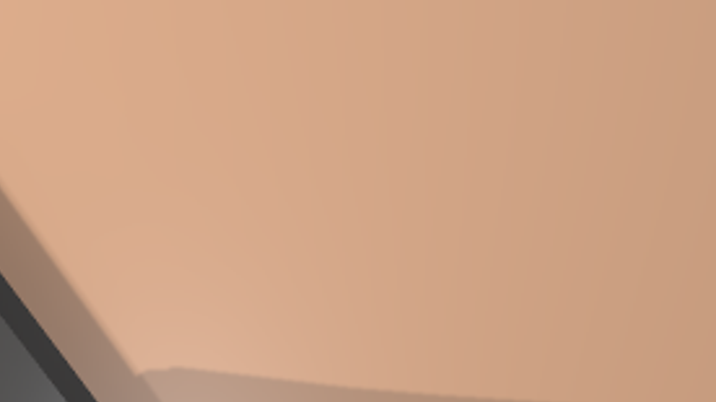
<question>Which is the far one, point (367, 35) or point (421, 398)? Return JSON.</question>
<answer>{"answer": "point (421, 398)"}</answer>
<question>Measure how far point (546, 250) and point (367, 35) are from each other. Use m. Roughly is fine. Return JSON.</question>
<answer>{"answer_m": 0.04}</answer>
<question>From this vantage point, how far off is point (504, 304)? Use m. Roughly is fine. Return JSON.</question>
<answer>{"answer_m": 0.14}</answer>
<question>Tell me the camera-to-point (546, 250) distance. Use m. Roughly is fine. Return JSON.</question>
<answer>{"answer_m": 0.13}</answer>
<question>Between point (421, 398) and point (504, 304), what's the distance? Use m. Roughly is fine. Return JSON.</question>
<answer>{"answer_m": 0.02}</answer>
